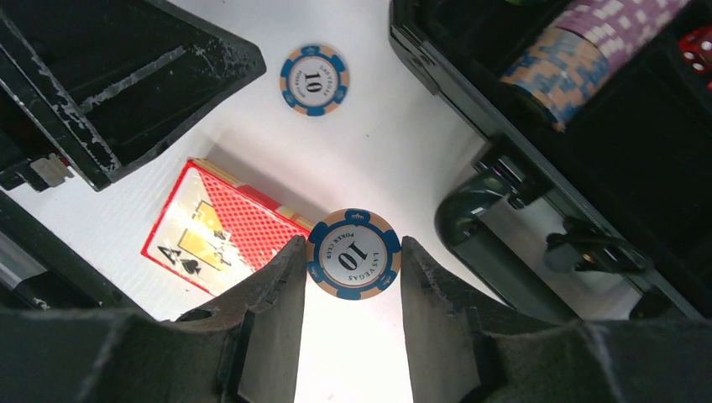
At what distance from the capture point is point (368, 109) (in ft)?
0.70

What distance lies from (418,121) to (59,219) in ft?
0.78

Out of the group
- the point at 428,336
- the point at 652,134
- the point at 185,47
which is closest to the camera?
the point at 428,336

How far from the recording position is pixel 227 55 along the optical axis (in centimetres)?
14.4

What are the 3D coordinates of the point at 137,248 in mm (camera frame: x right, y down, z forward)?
(-144, 31, 233)

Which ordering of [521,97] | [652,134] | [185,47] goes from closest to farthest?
[185,47] → [521,97] → [652,134]

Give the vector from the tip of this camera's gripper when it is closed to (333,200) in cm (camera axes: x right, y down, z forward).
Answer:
(-1.4, -1.8, 7.4)

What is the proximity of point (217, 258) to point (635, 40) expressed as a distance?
0.24 metres

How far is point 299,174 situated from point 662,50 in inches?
8.12

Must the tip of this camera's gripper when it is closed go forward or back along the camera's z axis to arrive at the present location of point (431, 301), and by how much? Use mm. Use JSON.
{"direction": "back", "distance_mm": 67}

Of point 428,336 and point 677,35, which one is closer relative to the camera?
point 428,336

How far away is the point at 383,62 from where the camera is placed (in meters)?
0.21

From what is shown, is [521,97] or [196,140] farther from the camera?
[196,140]

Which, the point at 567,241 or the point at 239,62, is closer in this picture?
the point at 239,62

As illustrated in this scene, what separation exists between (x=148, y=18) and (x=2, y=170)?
0.06 meters

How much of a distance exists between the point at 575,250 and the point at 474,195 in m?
0.06

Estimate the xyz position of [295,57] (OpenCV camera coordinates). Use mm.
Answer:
(-37, -84, 210)

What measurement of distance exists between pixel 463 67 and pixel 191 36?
113mm

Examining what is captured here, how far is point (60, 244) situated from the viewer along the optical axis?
0.798ft

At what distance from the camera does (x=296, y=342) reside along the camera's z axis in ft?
0.33

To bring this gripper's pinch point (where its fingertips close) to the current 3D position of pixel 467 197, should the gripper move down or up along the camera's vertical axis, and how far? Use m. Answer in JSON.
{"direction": "up", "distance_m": 0.019}

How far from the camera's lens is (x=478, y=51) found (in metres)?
0.19

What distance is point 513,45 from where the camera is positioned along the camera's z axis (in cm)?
18.4

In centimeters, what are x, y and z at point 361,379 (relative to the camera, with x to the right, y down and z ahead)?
(0.1, 11.9, 24.1)

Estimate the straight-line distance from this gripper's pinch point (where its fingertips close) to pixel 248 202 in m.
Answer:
0.08

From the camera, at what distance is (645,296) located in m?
0.19

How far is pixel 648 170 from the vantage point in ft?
0.68
